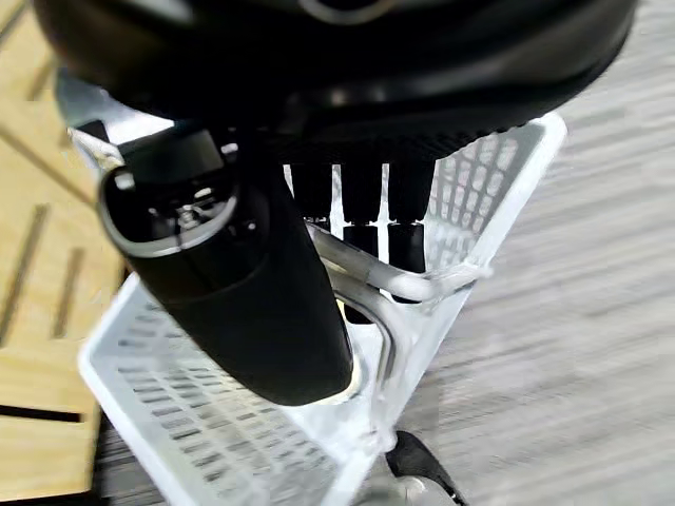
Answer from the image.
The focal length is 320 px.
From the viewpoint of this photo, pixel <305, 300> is 6.7 cm away.
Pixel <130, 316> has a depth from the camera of 32.3 cm.
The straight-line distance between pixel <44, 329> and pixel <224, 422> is 44.1 cm.
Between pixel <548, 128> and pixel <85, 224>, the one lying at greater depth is pixel <85, 224>.
